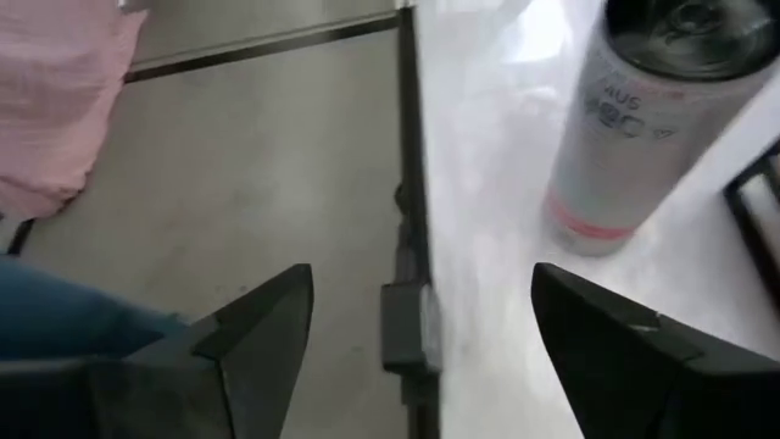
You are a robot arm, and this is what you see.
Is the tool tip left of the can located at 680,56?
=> yes
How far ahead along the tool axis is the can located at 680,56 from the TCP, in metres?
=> 0.037
